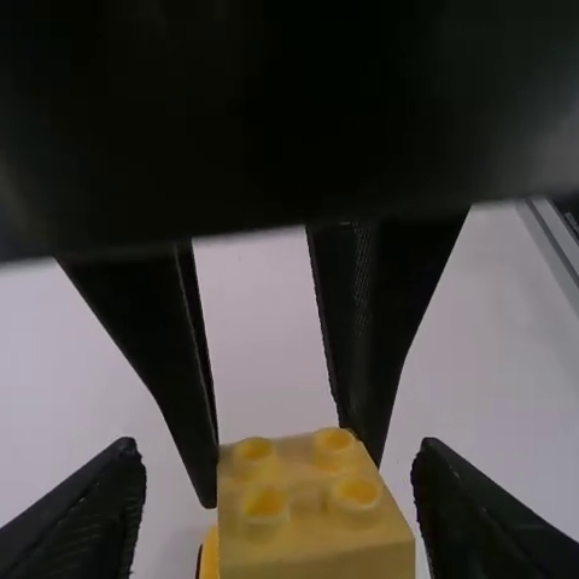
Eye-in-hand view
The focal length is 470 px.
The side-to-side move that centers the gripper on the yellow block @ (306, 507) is 5 millimeters right.
